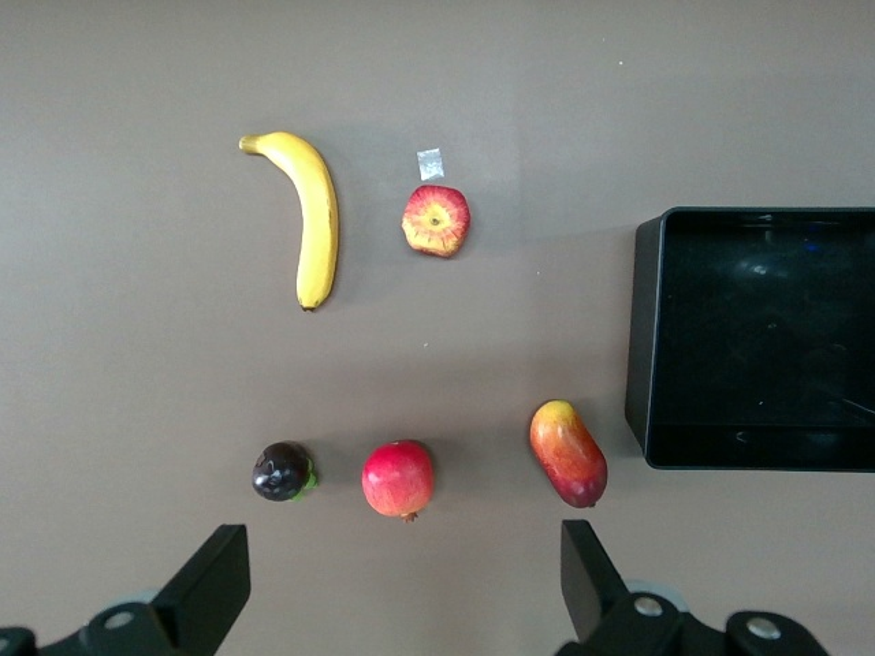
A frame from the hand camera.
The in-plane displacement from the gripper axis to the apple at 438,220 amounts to 0.6 centimetres to the right and 14.0 centimetres up.
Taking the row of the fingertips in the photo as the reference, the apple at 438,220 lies above it.
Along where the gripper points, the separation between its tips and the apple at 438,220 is 36.1 centimetres.
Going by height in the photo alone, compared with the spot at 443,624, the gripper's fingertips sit higher.
